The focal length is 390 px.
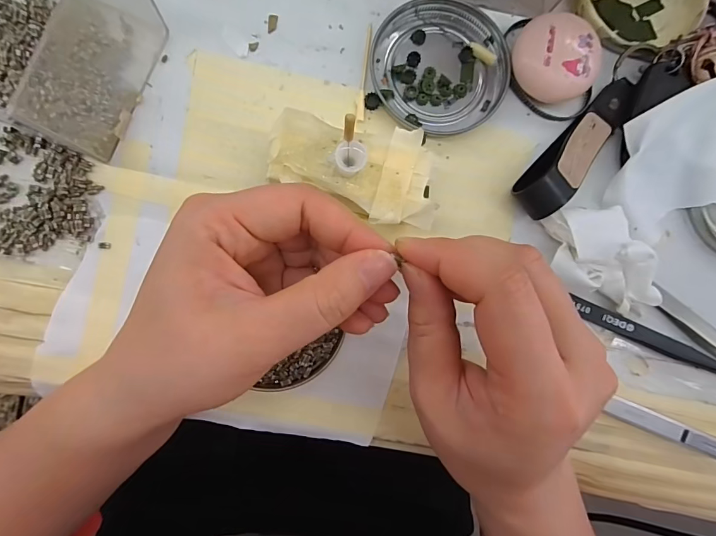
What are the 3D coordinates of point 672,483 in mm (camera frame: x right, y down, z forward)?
(179, 124, 232)

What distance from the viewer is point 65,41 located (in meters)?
0.206

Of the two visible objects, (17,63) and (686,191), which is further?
(686,191)

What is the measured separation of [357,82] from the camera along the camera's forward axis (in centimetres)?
22.8

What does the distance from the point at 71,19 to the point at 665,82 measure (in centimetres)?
32.9

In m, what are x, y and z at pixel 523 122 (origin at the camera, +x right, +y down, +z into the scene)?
(0.099, -0.087, 0.238)

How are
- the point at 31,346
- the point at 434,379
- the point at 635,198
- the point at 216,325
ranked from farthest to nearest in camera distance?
the point at 635,198
the point at 31,346
the point at 434,379
the point at 216,325

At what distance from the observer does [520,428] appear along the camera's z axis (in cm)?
12.8

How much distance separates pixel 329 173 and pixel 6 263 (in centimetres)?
18.0

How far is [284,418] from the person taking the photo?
0.728ft

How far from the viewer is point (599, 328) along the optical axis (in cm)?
23.5

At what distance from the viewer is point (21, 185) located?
0.685 feet

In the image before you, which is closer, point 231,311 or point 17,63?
point 231,311

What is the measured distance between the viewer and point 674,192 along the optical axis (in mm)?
239

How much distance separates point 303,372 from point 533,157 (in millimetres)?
182

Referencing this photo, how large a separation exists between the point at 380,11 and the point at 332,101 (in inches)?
2.48

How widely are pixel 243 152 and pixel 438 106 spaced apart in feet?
0.383

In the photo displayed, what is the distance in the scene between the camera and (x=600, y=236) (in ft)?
0.712

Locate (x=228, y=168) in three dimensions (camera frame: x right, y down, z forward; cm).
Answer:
(-7.3, -5.6, 22.0)

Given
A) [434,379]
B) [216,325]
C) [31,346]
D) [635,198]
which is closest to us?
[216,325]

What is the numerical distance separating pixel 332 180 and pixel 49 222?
153mm

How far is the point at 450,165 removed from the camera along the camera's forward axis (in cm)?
23.3

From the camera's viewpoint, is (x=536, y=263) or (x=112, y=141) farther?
(x=112, y=141)
